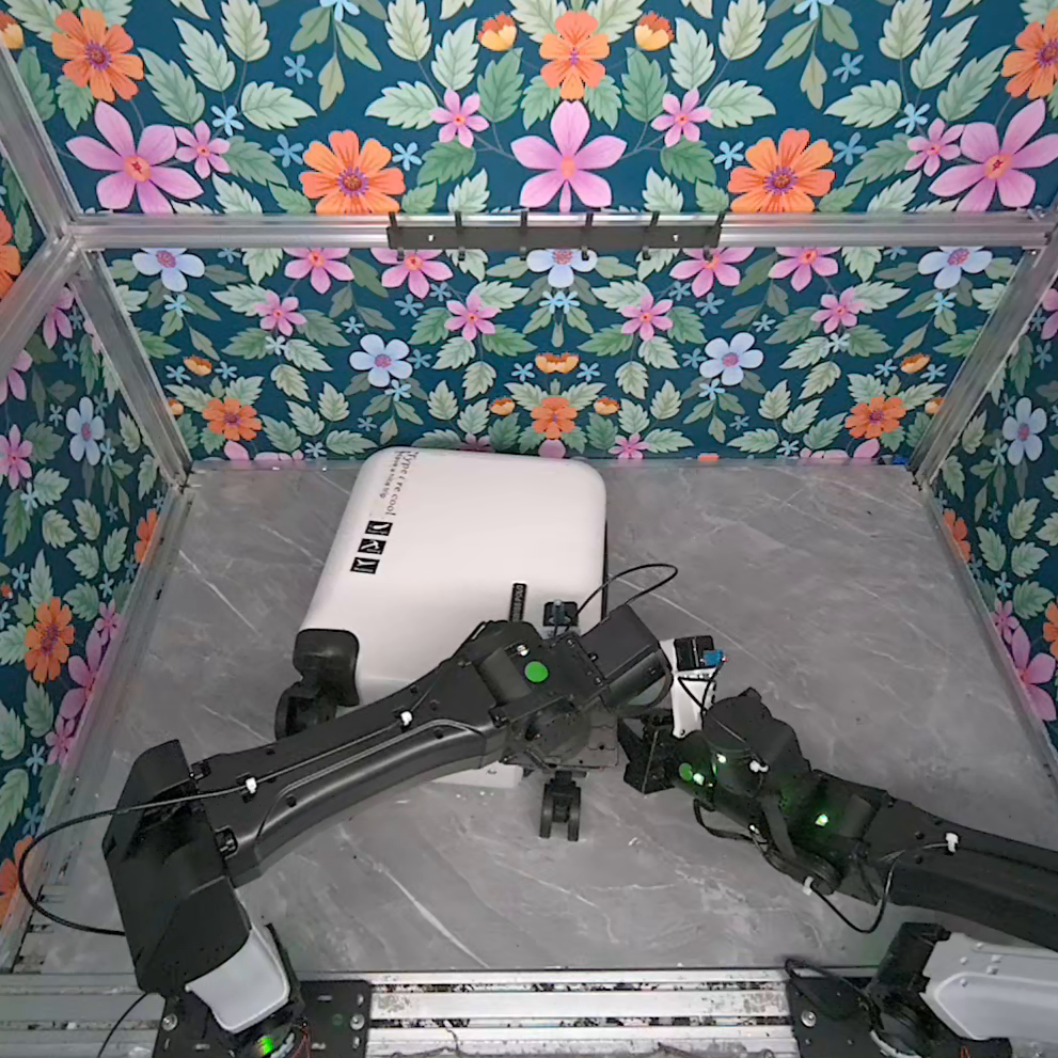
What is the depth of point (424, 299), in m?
1.04
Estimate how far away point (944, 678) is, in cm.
99.0
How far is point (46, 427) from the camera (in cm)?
94.4
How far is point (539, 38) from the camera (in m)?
0.79
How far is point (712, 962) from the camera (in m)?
0.79
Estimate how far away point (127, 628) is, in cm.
109.3
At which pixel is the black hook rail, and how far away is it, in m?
(459, 239), 0.935 m
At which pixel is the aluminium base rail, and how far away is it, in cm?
(637, 1025), 75.9 cm
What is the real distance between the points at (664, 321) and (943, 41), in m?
0.42
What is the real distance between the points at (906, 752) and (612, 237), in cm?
70.7
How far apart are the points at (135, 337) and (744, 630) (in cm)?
91.9
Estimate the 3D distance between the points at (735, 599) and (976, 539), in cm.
38.8
